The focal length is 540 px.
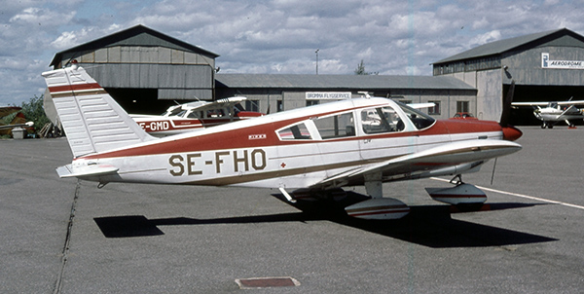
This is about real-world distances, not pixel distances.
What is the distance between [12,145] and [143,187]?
24366mm

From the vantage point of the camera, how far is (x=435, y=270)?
237 inches

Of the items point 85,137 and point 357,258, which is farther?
point 85,137

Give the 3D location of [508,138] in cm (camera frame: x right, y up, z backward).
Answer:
(370, 14, -915)

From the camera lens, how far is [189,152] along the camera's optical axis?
8086mm

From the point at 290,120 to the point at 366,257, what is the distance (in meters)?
2.75

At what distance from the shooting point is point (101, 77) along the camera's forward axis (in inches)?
1682

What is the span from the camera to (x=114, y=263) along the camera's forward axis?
6.32 meters

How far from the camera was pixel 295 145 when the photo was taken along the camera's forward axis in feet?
27.5

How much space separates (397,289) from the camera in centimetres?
533

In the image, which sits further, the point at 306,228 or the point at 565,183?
the point at 565,183

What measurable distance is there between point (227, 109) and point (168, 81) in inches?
876

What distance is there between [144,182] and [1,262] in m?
2.22

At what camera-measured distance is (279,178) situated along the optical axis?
8398 millimetres

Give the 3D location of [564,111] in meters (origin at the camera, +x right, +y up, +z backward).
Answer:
(25.21, 3.29, -49.66)

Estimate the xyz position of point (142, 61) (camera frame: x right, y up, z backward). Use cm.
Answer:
(-1223, 697, -4388)

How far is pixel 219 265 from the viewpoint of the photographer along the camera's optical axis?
6246mm

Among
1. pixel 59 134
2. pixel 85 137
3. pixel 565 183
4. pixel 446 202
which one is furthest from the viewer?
pixel 59 134

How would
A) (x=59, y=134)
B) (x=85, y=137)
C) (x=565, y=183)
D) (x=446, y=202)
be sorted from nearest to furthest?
1. (x=85, y=137)
2. (x=446, y=202)
3. (x=565, y=183)
4. (x=59, y=134)

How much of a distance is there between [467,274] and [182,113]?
62.7ft

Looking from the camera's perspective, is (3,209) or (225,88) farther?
(225,88)

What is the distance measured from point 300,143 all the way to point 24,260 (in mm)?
4120

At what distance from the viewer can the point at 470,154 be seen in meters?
7.07
